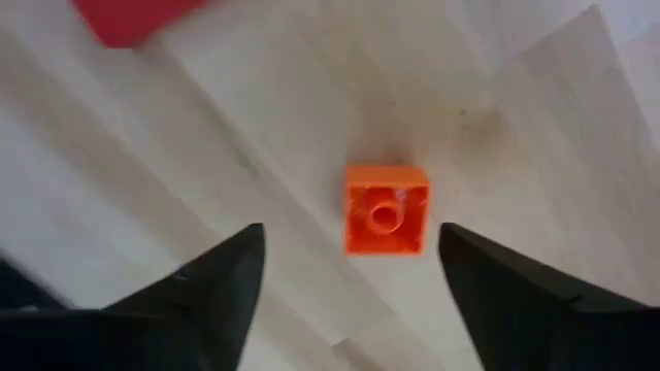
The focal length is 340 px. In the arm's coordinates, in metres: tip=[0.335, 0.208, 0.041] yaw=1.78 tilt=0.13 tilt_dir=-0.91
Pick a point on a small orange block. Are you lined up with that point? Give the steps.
Small orange block: at (385, 209)
Going straight down, the gripper lands at: (363, 203)
Gap right in the image: about 0.009 m
Gap up in the image: about -0.004 m
Image right, in the arm's axes = (cos(yaw), sin(yaw)) = (cos(1.78), sin(1.78)) = (-0.208, 0.978)
Image up, in the arm's axes = (-sin(yaw), cos(yaw)) = (-0.978, -0.208)
Move = gap right * image right + gap up * image up = 0.009 * (-0.208, 0.978) + (-0.004) * (-0.978, -0.208) = (0.002, 0.010) m
Target = tip + move = (0.335, 0.208) + (0.002, 0.010) = (0.337, 0.218) m
Length of the move = sqrt(0.002^2 + 0.010^2) = 0.010 m
Lined up (within 0.02 m)? 0.010 < 0.02, so yes
